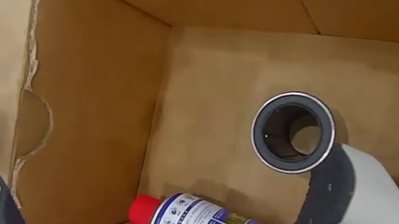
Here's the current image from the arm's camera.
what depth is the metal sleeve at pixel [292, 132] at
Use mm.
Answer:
243
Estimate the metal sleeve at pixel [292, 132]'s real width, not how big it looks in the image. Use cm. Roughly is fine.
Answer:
5
